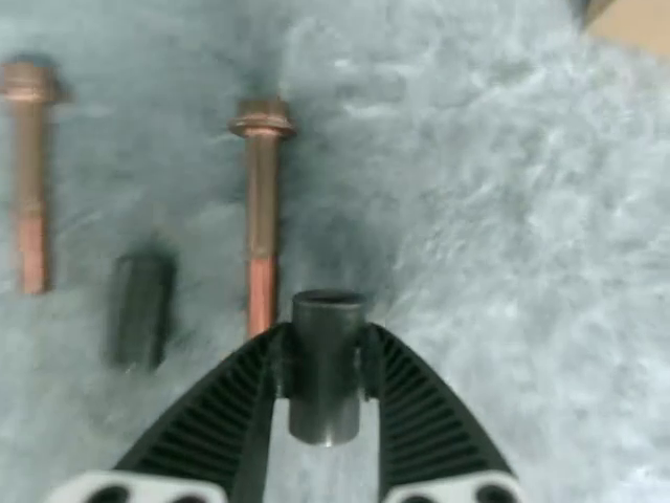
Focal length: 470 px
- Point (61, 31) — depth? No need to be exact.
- about 16 cm
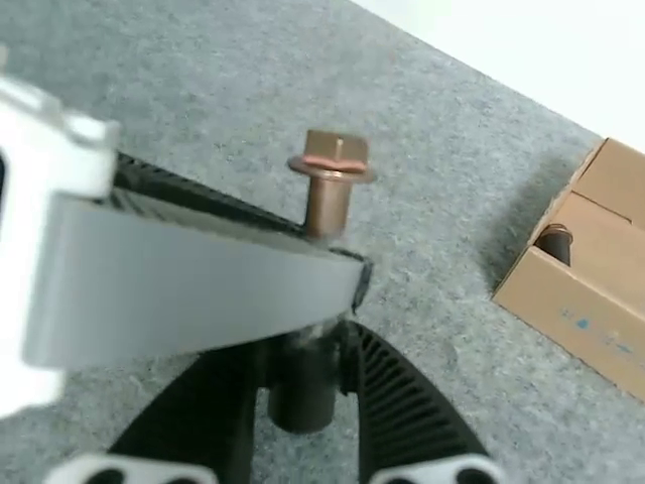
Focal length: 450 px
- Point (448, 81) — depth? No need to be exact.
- about 45 cm
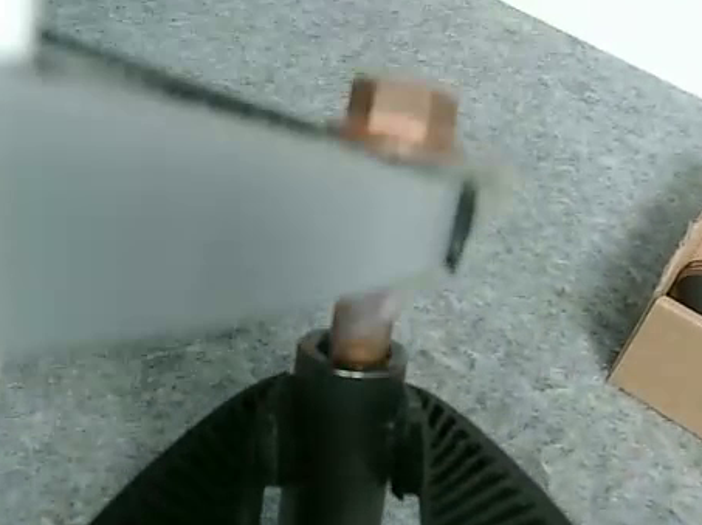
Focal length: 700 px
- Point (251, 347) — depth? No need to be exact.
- about 27 cm
